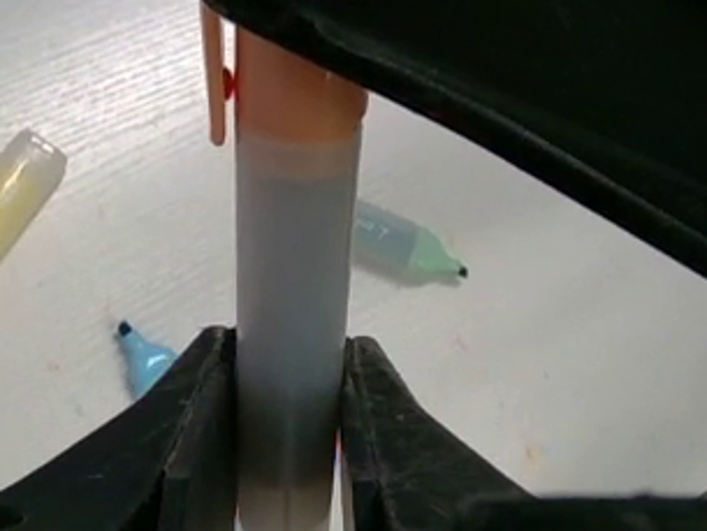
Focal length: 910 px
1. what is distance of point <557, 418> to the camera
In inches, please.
17.0 in
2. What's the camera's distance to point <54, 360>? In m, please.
0.355 m
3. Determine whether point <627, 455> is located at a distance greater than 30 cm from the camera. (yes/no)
yes
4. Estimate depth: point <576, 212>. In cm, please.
45.6 cm
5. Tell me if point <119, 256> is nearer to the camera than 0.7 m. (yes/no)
yes
